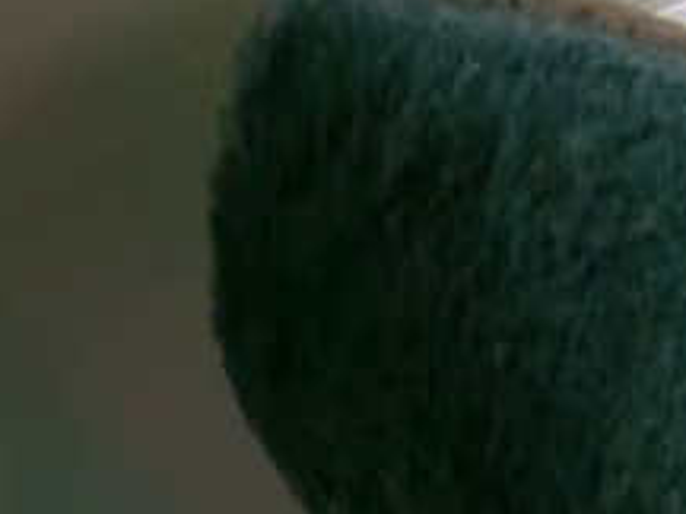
For this image, determine the depth of the point at (617, 160). (Unit: centimeters)
Answer: 6.8 cm.
is the point at (484, 191) more distant from the lens than the point at (77, 344)
Answer yes or no.
Answer: No
Who's farther from the camera here, the point at (144, 433) or the sponge near (614, 356)?
Answer: The point at (144, 433).
What is the Euclidean distance between the sponge near (614, 356) and the point at (77, 344)? (Unit: centimeters)
Answer: That's roughly 5.2 cm.
What's the distance to the point at (462, 198) from the camera position? (Unit: centimeters)
Answer: About 7.0 cm.
